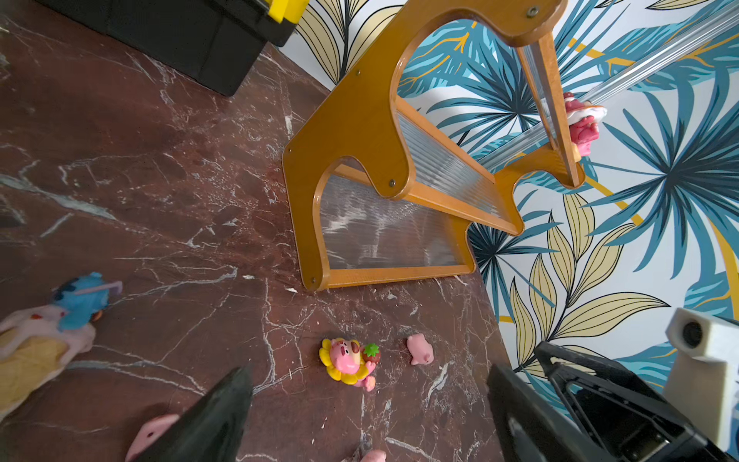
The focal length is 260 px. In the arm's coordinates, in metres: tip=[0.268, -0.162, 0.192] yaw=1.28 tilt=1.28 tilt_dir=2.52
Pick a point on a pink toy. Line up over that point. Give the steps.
Pink toy: at (419, 347)
Going straight down, the gripper lands at: (189, 412)
Offset right in the image ≈ 0.273 m
Offset up in the image ≈ 0.090 m
Image right, in the arm's axes = (cos(yaw), sin(yaw)) = (cos(1.28), sin(1.28)) = (0.287, 0.958)
Image up, in the arm's axes = (-sin(yaw), cos(yaw)) = (-0.958, 0.287)
Move = offset right × image right + offset up × image up = 0.273 × (0.287, 0.958) + 0.090 × (-0.958, 0.287) = (-0.008, 0.287) m
New position = tip + move = (0.268, -0.162) + (-0.008, 0.287) = (0.260, 0.125) m
Distance to move = √((-0.008)² + 0.287²) = 0.287 m
Lined up before the move (within 0.02 m)? 0.287 ≥ 0.02, so no
